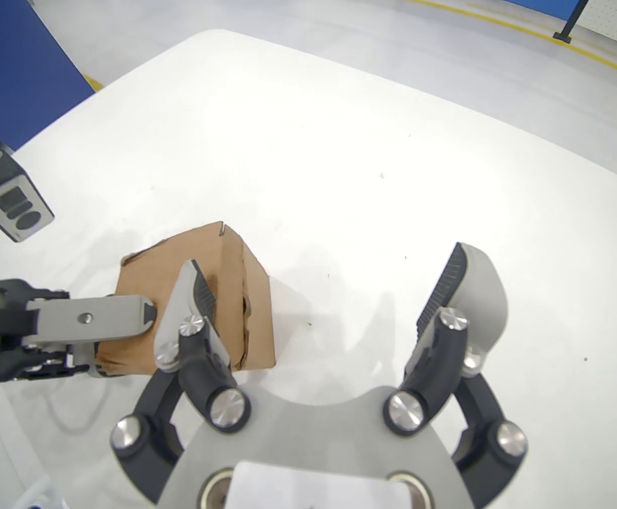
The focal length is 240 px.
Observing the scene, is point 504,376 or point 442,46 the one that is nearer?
point 504,376

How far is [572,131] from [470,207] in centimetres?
180.3

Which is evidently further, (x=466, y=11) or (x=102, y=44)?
(x=102, y=44)

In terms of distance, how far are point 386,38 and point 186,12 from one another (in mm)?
2111

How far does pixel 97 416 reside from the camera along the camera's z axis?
0.625ft

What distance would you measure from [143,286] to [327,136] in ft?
0.899

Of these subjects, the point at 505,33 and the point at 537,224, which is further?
the point at 505,33

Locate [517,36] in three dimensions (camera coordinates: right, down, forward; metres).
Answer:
(1.739, -1.807, 1.743)

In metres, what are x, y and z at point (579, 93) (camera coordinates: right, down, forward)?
(1.820, -1.081, 1.394)

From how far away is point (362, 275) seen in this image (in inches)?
9.07

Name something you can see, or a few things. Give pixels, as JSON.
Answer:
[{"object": "carton", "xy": [221, 303]}]

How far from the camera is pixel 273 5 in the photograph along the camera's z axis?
86.95 inches

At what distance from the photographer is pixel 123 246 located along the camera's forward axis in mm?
261

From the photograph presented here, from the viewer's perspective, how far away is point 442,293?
8.6 centimetres

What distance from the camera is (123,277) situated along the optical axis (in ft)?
0.590

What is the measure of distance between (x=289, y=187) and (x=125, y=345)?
213 mm

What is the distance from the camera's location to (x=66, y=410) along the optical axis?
193 millimetres

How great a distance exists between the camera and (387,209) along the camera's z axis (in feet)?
0.857
